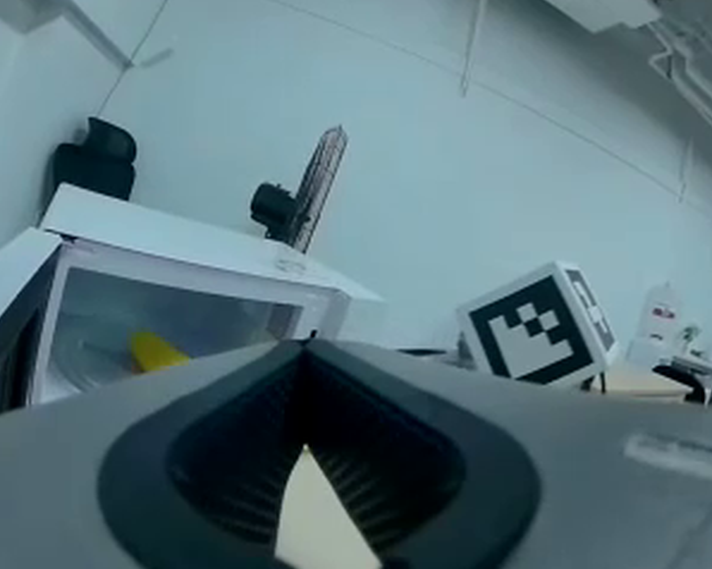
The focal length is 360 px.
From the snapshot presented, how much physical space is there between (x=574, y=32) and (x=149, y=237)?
3058 mm

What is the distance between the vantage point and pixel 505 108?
2052 mm

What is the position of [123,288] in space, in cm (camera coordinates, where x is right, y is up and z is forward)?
(-38.7, -2.6, 54.4)

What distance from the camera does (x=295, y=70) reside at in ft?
5.356

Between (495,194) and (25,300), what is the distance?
233.3 centimetres

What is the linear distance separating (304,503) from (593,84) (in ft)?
10.034

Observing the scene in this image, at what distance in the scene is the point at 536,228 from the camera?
2.327 metres

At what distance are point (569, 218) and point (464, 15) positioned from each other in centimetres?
154.8

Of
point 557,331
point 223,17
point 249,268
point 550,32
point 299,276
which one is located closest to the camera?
point 557,331

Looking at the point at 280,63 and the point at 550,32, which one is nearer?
the point at 280,63

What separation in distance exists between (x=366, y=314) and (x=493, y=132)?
6.586 ft

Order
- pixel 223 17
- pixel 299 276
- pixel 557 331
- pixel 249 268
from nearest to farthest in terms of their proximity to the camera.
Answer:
pixel 557 331
pixel 249 268
pixel 299 276
pixel 223 17

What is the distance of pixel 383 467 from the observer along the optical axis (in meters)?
0.092

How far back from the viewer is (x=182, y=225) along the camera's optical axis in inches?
19.89

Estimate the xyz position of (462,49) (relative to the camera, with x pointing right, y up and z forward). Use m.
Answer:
(0.706, 1.372, 1.868)

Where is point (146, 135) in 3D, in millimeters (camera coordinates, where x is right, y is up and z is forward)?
(-1044, 703, 1494)

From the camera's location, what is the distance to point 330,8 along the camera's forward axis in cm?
158.8

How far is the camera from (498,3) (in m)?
1.848

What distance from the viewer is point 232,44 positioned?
4.911 ft

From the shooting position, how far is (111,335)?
0.501m

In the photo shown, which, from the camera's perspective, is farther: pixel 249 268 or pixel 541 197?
pixel 541 197

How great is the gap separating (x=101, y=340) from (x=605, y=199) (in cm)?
309.7

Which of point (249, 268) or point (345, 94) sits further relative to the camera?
point (345, 94)
